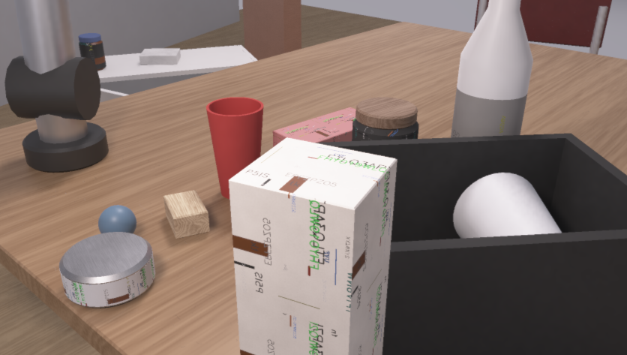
What's the depth to the block at 186,214? Tell me briefly.
Answer: The depth is 639 mm.
Roughly how much farther back than the can at 107,269 is the ball at 117,220? Tell me briefly.
Answer: The gap is 84 mm.
The cup at 235,136 is how far from the can at 107,269? Tell me briefly.
Answer: Straight line: 220 mm.
What depth does the camera see the cup at 235,136 at? Tell me briefly.
Answer: Maybe 679 mm.
How much distance separates the camera from the spot at 190,236? Tell me briefly.
Answer: The camera is 650 mm from the spot at 190,236.
Could you check if the spot at 207,146 is closer to the camera than 400 mm? Return a boolean.
Answer: false
